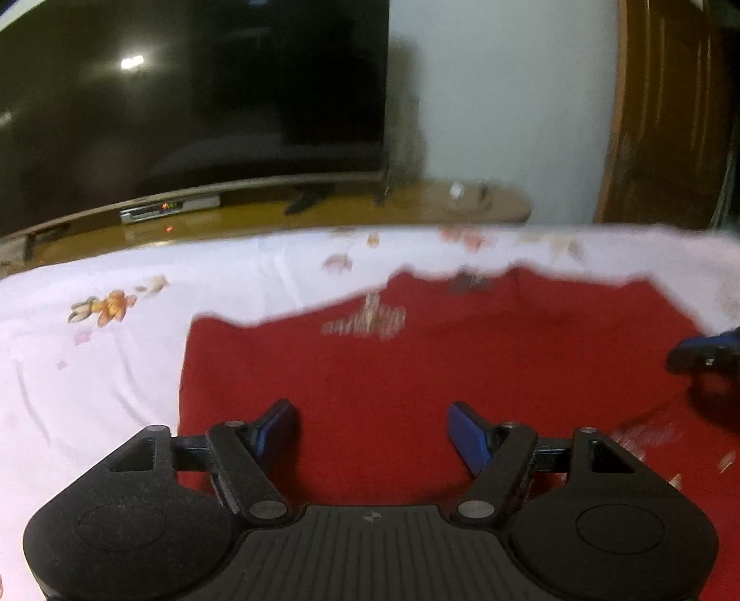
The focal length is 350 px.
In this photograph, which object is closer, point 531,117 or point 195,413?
point 195,413

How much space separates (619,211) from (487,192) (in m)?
0.68

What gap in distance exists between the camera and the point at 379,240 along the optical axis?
1.267 feet

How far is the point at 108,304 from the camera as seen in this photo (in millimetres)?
250

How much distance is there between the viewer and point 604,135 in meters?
1.09

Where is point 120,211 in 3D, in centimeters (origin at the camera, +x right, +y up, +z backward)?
(-63.5, 23.7, -71.5)

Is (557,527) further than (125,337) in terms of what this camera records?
No

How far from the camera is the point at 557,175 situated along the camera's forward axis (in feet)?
3.85

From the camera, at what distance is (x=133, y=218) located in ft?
2.40

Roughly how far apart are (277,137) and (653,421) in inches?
32.90

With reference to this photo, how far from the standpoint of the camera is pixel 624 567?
33mm

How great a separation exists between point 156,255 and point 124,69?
2.150ft

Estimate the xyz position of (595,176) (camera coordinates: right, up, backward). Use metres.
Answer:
(0.933, 0.535, -1.188)

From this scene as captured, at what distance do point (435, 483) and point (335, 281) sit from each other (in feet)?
0.69

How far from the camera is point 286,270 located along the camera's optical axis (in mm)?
318

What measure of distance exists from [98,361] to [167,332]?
59 mm

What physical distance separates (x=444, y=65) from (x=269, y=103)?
597 mm

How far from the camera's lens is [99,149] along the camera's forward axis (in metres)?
0.62

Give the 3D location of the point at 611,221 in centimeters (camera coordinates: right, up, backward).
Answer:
(98.9, 34.2, -118.0)

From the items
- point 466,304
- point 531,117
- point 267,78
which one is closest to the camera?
point 466,304

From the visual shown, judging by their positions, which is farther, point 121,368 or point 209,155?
point 209,155

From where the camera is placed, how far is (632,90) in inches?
34.71

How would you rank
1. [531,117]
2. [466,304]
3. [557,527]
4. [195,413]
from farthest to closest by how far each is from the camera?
[531,117]
[466,304]
[195,413]
[557,527]
